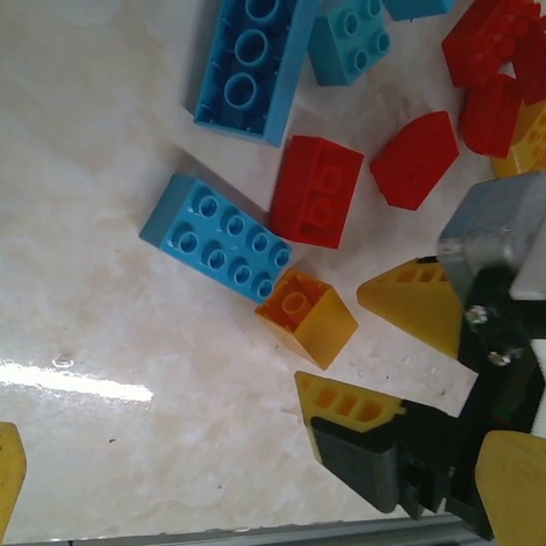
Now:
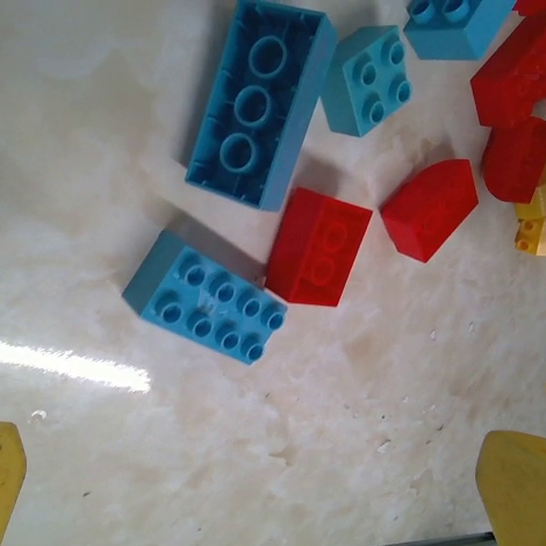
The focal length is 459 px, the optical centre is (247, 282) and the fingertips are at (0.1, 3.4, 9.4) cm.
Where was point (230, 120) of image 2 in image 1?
[231, 64]
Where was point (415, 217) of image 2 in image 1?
[402, 168]
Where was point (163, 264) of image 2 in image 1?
[177, 200]
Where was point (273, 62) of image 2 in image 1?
[267, 8]
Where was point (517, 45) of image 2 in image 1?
[481, 10]
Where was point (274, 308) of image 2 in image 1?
[281, 245]
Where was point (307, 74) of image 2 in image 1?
[298, 13]
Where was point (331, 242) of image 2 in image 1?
[328, 184]
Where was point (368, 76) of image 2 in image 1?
[351, 25]
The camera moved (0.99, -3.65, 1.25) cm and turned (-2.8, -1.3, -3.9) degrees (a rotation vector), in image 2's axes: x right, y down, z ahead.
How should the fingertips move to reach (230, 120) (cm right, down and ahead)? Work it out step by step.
In image 1: (231, 64)
Lens distortion: small
Without the rotation = (231, 64) rotated by (2.8, 1.3, 3.9) degrees = (257, 36)
Disparity in y = 36 - 120 = -84 px
Pixels from centre = 36 - 282 = -246 px
Depth = (focal length * move down - pixels from centre * move ahead) / disparity = (459 * (-3.65) - (-246) * 1.25) / (-84) = (-1675.35 - (-307.5)) / (-84) = -1367.85 / (-84) = 16.3 cm
Right of the camera = (x - centre x) * depth / focal length = (230 - 247) * 16.3 / 459 = -0.6 cm
Down from the camera = (y - centre y) * depth / focal length = (120 - 282) * 16.3 / 459 = -5.8 cm
From the fingertips = (right, down, depth) - fingertips = (-0.6, -5.8, 16.3) - (0.1, 3.4, 9.4) = (-0.7, -9.2, 6.9) cm
Between the fingers? no
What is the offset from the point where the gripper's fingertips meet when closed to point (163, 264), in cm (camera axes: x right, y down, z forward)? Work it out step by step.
In image 1: (177, 200)
Lens distortion: small
Without the rotation = (177, 200) rotated by (2.8, 1.3, 3.9) degrees = (193, 173)
Disparity in y = 173 - 264 = -91 px
Pixels from centre = 173 - 282 = -109 px
Depth = (focal length * move down - pixels from centre * move ahead) / disparity = (459 * (-3.65) - (-109) * 1.25) / (-91) = (-1675.35 - (-136.25)) / (-91) = -1539.1 / (-91) = 16.9 cm
Right of the camera = (x - centre x) * depth / focal length = (163 - 247) * 16.9 / 459 = -3.1 cm
Down from the camera = (y - centre y) * depth / focal length = (264 - 282) * 16.9 / 459 = -0.7 cm
From the fingertips = (right, down, depth) - fingertips = (-3.1, -0.7, 16.9) - (0.1, 3.4, 9.4) = (-3.2, -4.1, 7.5) cm
Between the fingers? no
